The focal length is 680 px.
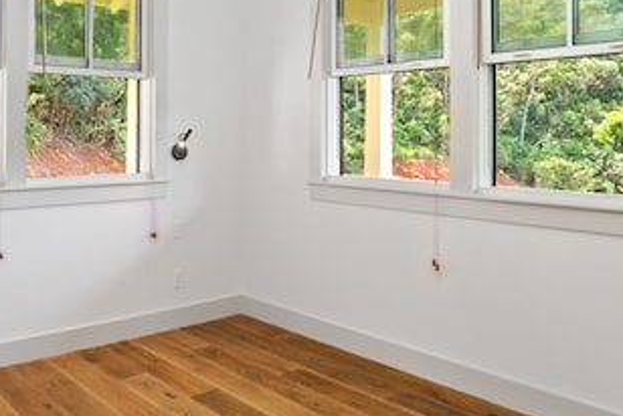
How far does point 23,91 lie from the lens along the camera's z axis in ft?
11.3

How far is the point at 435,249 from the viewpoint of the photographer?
3610 millimetres

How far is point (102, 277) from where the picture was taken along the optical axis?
12.9ft

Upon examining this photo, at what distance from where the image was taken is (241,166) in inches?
182

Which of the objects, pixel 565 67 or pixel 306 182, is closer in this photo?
pixel 565 67

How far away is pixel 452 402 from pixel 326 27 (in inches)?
85.2

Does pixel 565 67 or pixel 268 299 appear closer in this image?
pixel 565 67

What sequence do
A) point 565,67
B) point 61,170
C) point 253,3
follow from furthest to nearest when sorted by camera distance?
point 253,3
point 61,170
point 565,67

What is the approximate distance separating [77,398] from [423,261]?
186cm

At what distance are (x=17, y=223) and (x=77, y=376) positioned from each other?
882 millimetres

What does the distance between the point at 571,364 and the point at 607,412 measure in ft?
0.72

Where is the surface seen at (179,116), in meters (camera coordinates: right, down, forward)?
(-0.85, -0.59, 4.21)

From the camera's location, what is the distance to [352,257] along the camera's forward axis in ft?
13.1

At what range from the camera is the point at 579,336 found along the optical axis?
10.3 ft

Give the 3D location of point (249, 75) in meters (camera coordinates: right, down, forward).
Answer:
(-0.42, -0.90, 4.54)

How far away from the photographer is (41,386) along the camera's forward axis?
10.7 ft

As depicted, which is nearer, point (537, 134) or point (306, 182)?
point (537, 134)

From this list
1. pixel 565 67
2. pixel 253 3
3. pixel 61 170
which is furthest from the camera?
pixel 253 3

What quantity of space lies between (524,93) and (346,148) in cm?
114

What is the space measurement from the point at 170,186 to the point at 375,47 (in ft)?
4.94

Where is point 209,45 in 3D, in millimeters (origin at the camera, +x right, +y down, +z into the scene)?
(-673, -1070, 4339)

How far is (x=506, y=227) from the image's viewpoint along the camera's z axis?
3.33 meters

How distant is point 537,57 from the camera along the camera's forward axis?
3192 millimetres
